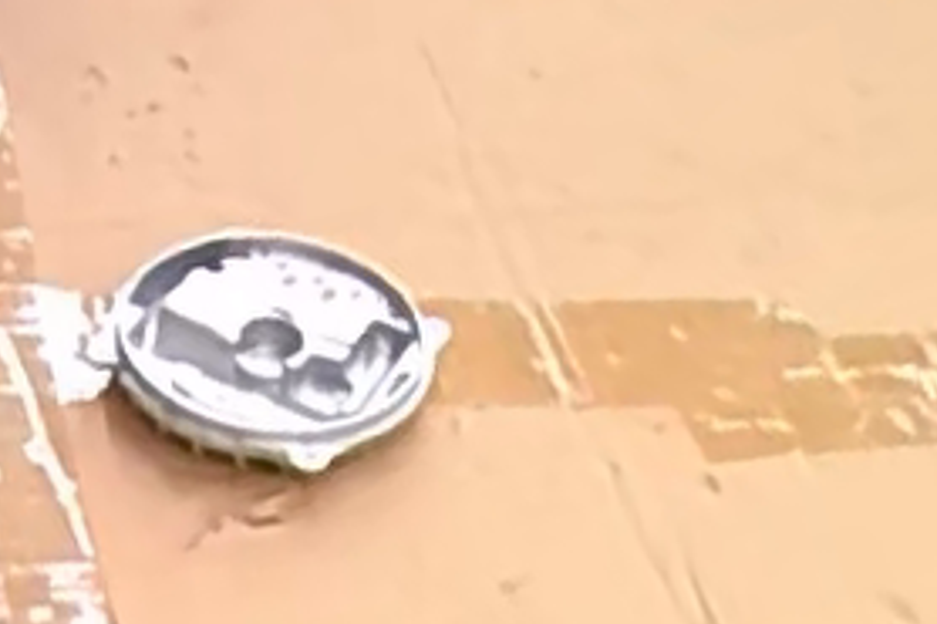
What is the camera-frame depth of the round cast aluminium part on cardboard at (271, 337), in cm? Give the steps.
Opposite edges: (97, 344), (446, 344)
Physical size parallel to the image plane ≈ 12.1 cm
Apparent size = 446 − 97 = 349 px
Focal length ≈ 2030 px
Distance = focal length × physical size ÷ apparent size = 2030 × 12.1 ÷ 349 = 70.4 cm
